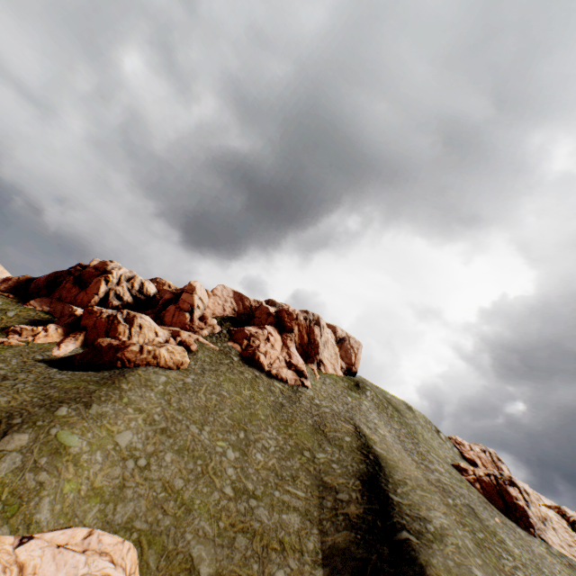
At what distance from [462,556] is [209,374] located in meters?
28.0

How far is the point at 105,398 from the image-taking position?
23703mm

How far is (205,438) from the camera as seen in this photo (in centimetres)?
2594

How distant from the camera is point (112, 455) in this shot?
19.7m

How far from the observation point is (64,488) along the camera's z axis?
16.3 m

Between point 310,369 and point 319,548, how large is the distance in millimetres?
34839

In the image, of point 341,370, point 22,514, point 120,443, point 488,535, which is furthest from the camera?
point 341,370

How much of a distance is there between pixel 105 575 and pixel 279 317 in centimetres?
4693

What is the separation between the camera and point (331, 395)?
155ft

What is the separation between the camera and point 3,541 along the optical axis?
381 inches

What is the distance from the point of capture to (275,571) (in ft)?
55.7

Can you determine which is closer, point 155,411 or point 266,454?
point 155,411

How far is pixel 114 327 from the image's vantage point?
3794 centimetres

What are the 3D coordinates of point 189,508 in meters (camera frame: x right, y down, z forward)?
(-6.54, 14.67, 19.12)

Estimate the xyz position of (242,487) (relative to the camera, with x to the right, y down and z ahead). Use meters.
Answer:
(-3.57, 15.65, 22.61)

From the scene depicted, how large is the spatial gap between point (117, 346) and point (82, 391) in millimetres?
7444

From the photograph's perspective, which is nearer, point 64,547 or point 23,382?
point 64,547

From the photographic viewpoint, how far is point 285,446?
2988 centimetres

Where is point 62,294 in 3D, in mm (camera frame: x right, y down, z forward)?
(-35960, 1077, 45938)

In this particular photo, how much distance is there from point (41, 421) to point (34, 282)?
122 feet

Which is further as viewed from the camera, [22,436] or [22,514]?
[22,436]

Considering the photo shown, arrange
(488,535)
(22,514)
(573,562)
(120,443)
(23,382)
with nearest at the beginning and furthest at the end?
1. (22,514)
2. (120,443)
3. (23,382)
4. (488,535)
5. (573,562)

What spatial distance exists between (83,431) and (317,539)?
17870mm
